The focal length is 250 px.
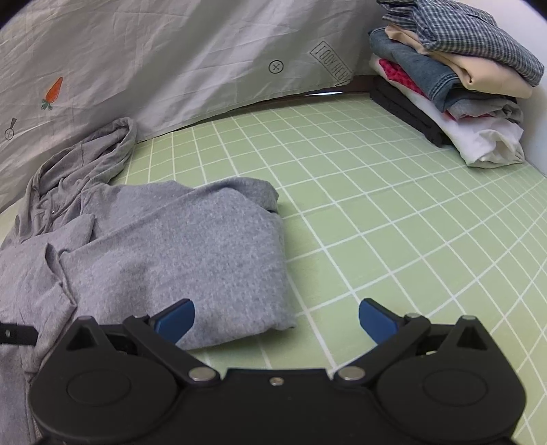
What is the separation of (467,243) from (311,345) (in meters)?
0.185

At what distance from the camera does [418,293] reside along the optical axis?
0.177 meters

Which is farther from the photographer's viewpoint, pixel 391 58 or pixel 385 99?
pixel 385 99

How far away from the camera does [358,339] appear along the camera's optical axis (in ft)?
0.521

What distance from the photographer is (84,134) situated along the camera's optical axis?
14.16 inches

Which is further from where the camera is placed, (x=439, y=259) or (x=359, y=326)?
(x=439, y=259)

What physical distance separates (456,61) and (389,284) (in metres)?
0.318

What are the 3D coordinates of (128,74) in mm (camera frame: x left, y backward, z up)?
(271, -327, 292)

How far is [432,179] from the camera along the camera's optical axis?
0.277m

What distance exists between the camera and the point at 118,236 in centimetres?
20.3

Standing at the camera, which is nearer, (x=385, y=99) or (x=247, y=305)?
(x=247, y=305)

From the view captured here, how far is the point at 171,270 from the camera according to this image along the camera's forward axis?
18.0cm

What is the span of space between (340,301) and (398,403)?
0.139 meters

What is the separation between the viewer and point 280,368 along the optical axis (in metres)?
0.150

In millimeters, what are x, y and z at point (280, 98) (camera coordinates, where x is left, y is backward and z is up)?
(-3, -490, 299)

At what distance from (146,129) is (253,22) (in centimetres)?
27.7

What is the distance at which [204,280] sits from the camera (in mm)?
171
